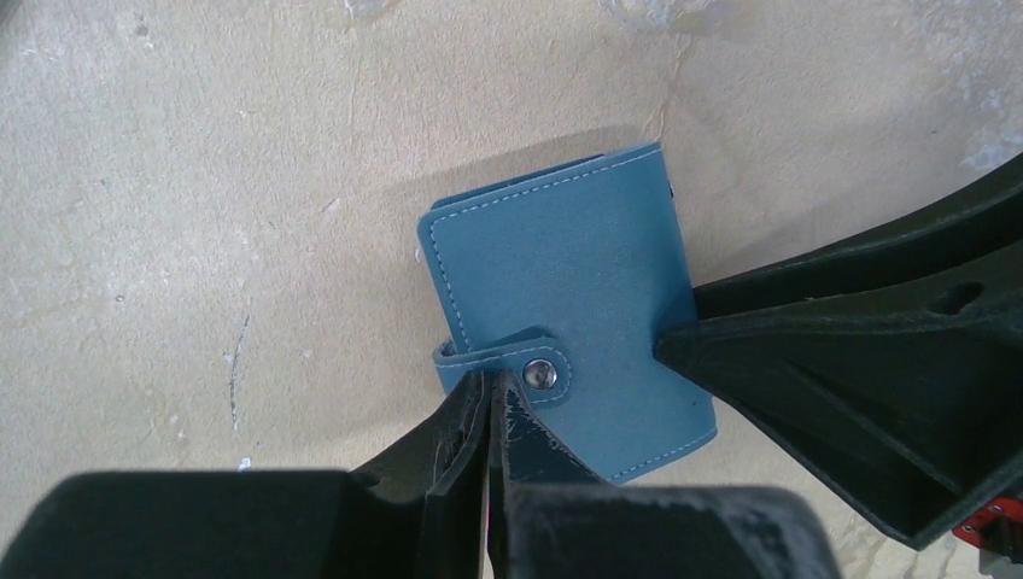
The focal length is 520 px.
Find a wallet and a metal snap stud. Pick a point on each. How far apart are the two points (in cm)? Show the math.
Wallet: at (551, 246), depth ~ 14.8 cm
Metal snap stud: at (538, 373), depth ~ 15.2 cm
Offset in the image plane ~ 3.7 cm
Depth offset = 15.2 - 14.8 = 0.4 cm
Straight-line distance = sqrt(offset in the image plane**2 + depth offset**2) = sqrt(3.7**2 + 0.4**2) = 3.7 cm
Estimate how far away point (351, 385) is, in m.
0.163
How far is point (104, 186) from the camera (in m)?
0.137
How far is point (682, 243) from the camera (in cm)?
16.2
